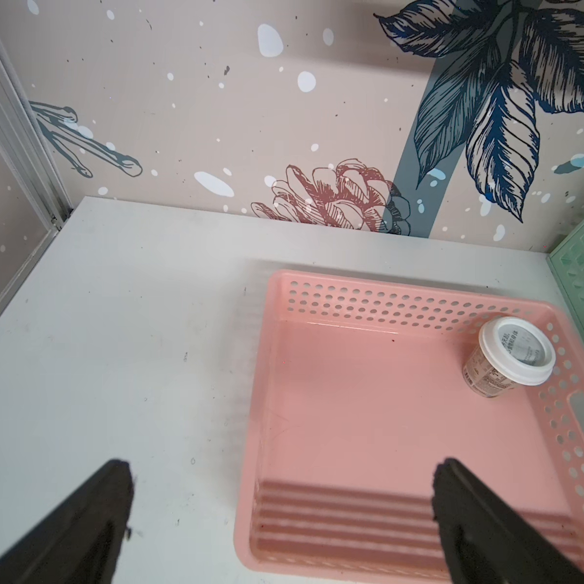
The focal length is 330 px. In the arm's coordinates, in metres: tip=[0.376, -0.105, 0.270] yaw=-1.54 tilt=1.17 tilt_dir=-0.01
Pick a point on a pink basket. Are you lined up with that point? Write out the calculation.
Pink basket: at (365, 406)
Spot straight below the gripper: (257, 543)
Gap right in the image: about 0.117 m
Gap up in the image: about 0.118 m
Image right, in the arm's axes = (cos(yaw), sin(yaw)) = (cos(-1.54), sin(-1.54)) = (0.031, -1.000)
Image up, in the arm's axes = (-sin(yaw), cos(yaw)) = (1.000, 0.031)
Move = gap right * image right + gap up * image up = 0.117 * (0.031, -1.000) + 0.118 * (1.000, 0.031) = (0.122, -0.113) m
Goal = tip + move = (0.376, -0.105) + (0.122, -0.113) = (0.498, -0.218) m
Distance to move = sqrt(0.122^2 + (-0.113)^2) = 0.166 m
Lined up (within 0.02 m)? 0.166 >= 0.02, so no
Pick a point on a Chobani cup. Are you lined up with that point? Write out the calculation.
Chobani cup: at (511, 359)
Spot straight below the gripper: (257, 543)
Gap right in the image: about 0.248 m
Gap up in the image: about 0.137 m
Image right, in the arm's axes = (cos(yaw), sin(yaw)) = (cos(-1.54), sin(-1.54)) = (0.031, -1.000)
Image up, in the arm's axes = (-sin(yaw), cos(yaw)) = (1.000, 0.031)
Move = gap right * image right + gap up * image up = 0.248 * (0.031, -1.000) + 0.137 * (1.000, 0.031) = (0.145, -0.244) m
Goal = tip + move = (0.376, -0.105) + (0.145, -0.244) = (0.521, -0.349) m
Distance to move = sqrt(0.145^2 + (-0.244)^2) = 0.284 m
Lined up (within 0.02 m)? 0.284 >= 0.02, so no
